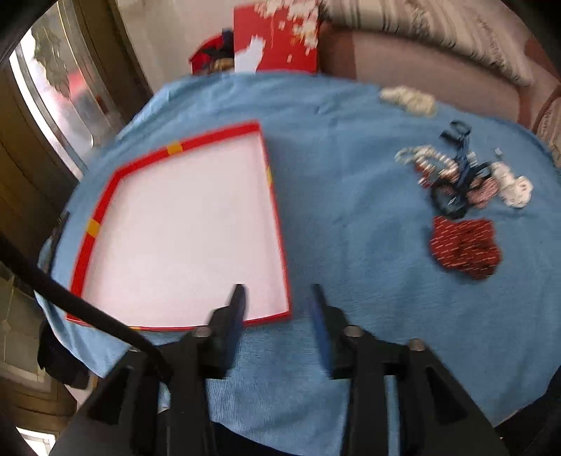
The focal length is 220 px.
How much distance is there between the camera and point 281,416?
0.120 meters

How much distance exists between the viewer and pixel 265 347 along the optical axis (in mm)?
151

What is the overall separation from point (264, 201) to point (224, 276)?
0.287 ft

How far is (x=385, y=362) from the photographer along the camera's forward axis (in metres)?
0.063

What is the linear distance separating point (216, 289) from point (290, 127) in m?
0.265

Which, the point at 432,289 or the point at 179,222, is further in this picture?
the point at 179,222

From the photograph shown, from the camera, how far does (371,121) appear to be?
0.305 m

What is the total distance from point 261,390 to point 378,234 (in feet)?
0.563

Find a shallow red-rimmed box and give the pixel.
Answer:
(181,240)

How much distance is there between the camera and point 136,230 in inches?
8.87

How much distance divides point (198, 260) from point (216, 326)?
0.395 ft

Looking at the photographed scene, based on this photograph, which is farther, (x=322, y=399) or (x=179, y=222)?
(x=179, y=222)

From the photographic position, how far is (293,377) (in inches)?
5.33

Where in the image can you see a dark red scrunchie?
[464, 247]

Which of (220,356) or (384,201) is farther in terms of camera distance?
(384,201)

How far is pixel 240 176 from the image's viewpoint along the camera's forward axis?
0.250m

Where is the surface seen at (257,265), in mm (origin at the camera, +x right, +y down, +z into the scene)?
(-19, 26, 184)

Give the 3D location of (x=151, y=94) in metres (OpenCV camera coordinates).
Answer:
(-0.651, -0.717, 0.788)

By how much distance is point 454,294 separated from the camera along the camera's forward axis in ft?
0.482
